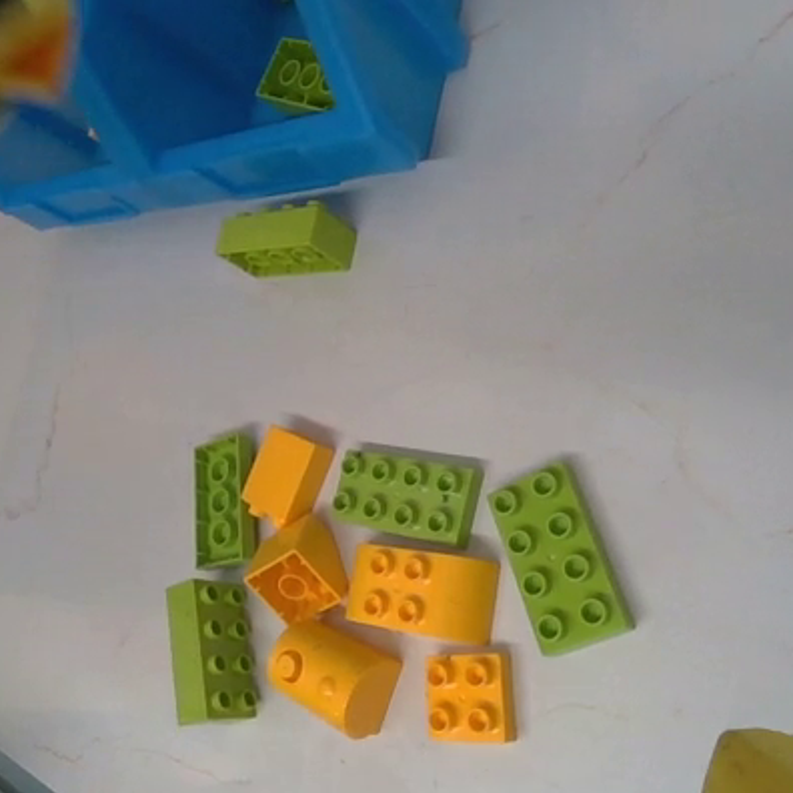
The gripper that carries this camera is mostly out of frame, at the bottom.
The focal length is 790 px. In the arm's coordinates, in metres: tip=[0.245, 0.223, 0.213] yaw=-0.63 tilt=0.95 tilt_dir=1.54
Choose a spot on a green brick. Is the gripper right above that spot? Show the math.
Green brick: at (563, 575)
Spot straight below the gripper: (711, 722)
Error right in the picture ≈ -0.040 m
Error up in the picture ≈ 0.049 m
Picture right, in the arm's axes = (cos(yaw), sin(yaw)) = (cos(-0.63), sin(-0.63)) = (0.808, -0.589)
Picture up, in the arm's axes = (-sin(yaw), cos(yaw)) = (0.589, 0.808)
Move = error right · picture right + error up · picture up = -0.040 · (0.808, -0.589) + 0.049 · (0.589, 0.808) = (-0.003, 0.063) m
New position = tip + move = (0.245, 0.223) + (-0.003, 0.063) = (0.242, 0.286) m
Distance to move = √((-0.003)² + 0.063²) = 0.063 m
Lined up (within 0.02 m)? 0.063 ≥ 0.02, so no
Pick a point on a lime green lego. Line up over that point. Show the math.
Lime green lego: at (283, 241)
Spot straight below the gripper: (711, 722)
Error right in the picture ≈ -0.151 m
Error up in the picture ≈ 0.213 m
Picture right, in the arm's axes = (cos(yaw), sin(yaw)) = (cos(-0.63), sin(-0.63)) = (0.808, -0.589)
Picture up, in the arm's axes = (-sin(yaw), cos(yaw)) = (0.589, 0.808)
Move = error right · picture right + error up · picture up = -0.151 · (0.808, -0.589) + 0.213 · (0.589, 0.808) = (0.003, 0.261) m
New position = tip + move = (0.245, 0.223) + (0.003, 0.261) = (0.248, 0.484) m
Distance to move = √(0.003² + 0.261²) = 0.261 m
Lined up already (within 0.02 m)? 0.261 ≥ 0.02, so no
